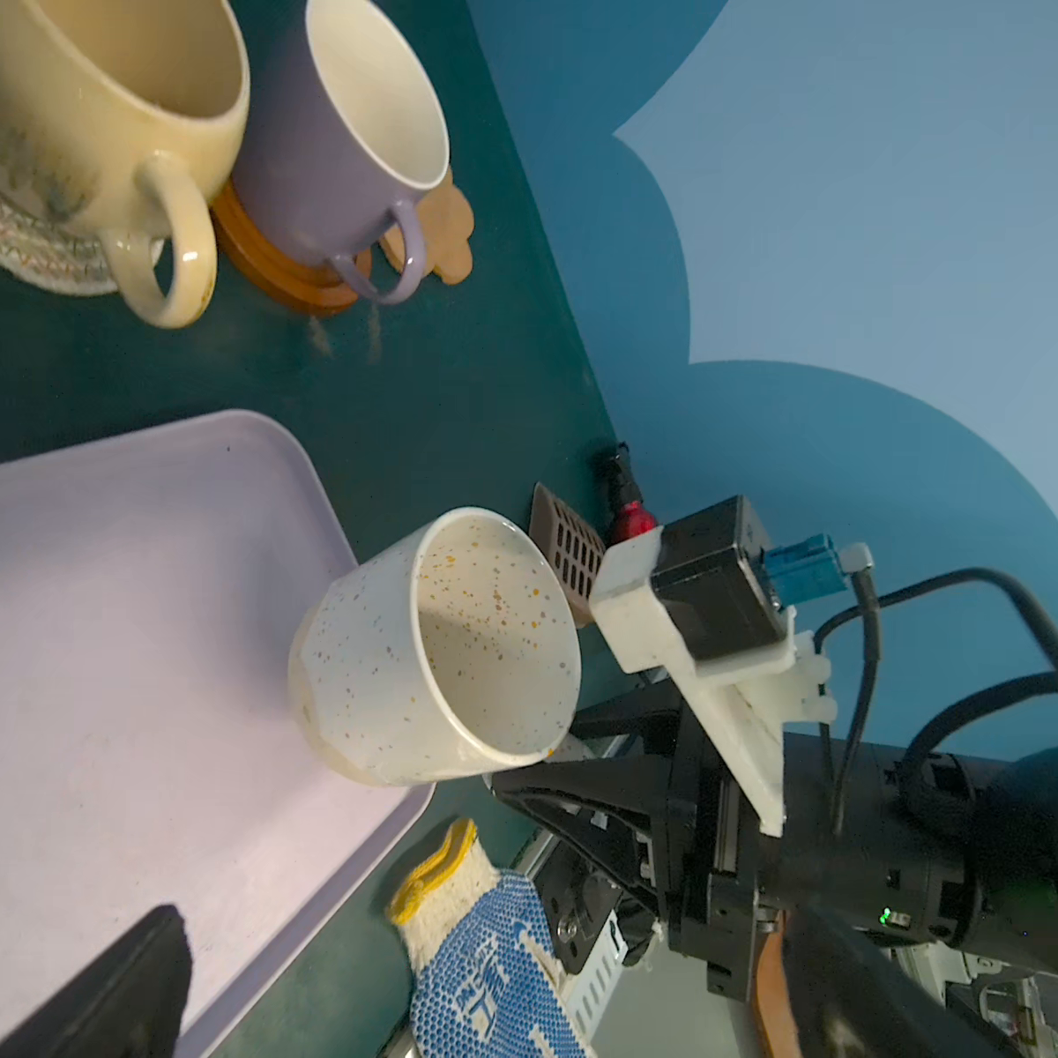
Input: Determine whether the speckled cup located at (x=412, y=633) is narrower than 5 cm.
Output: no
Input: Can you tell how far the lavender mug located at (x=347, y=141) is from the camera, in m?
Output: 0.272 m or so.
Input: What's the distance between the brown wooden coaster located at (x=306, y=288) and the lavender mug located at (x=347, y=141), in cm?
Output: 8.3 cm or so.
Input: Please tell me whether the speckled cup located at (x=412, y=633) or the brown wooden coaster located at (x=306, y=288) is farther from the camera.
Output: The brown wooden coaster is the farther one.
